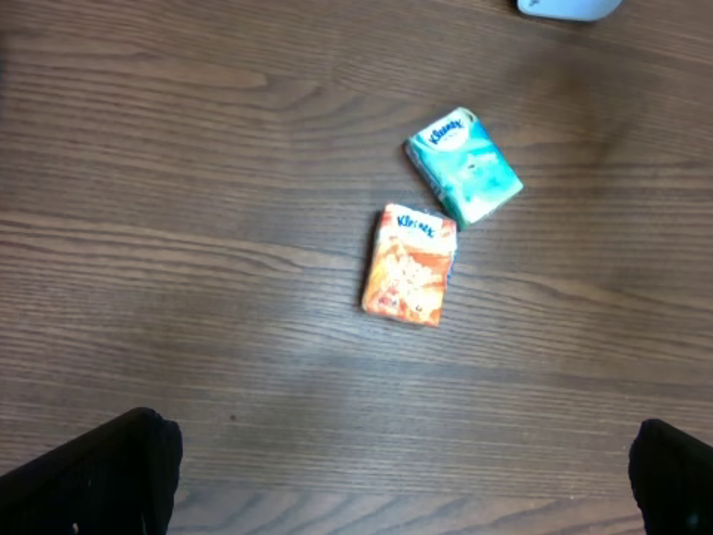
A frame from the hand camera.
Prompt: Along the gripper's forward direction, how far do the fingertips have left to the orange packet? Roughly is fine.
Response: 22cm.

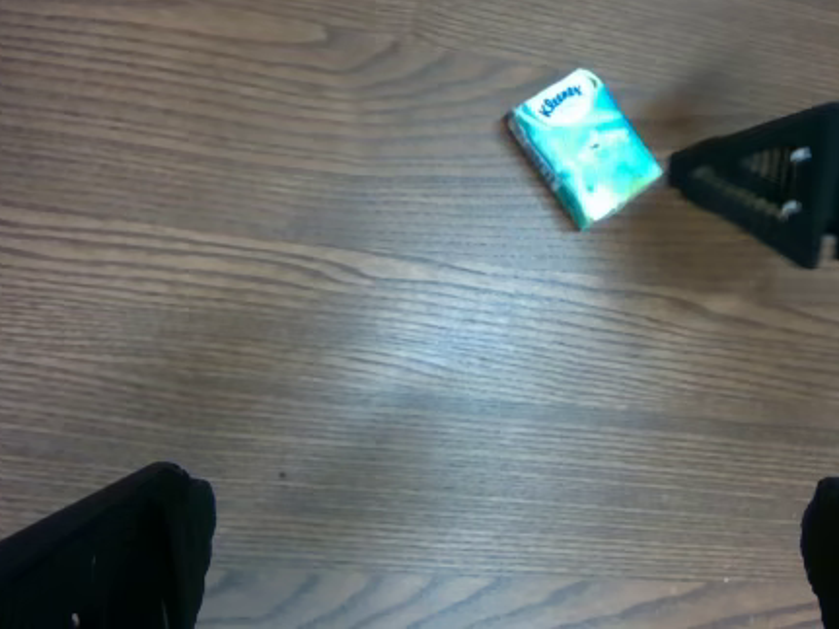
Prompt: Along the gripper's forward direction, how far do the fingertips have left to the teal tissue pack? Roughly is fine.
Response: 27cm.

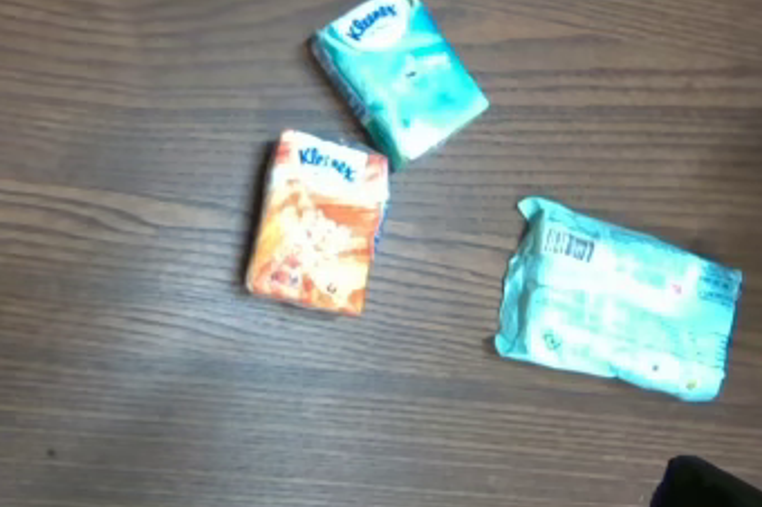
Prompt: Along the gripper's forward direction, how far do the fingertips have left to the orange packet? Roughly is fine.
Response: 22cm.

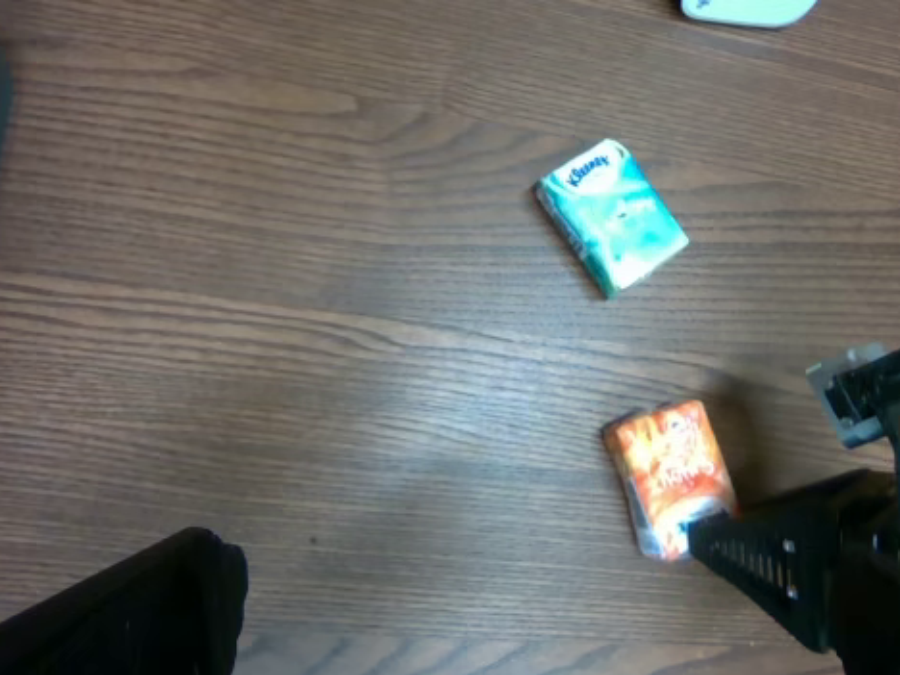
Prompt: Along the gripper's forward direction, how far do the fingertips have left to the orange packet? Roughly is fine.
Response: 20cm.

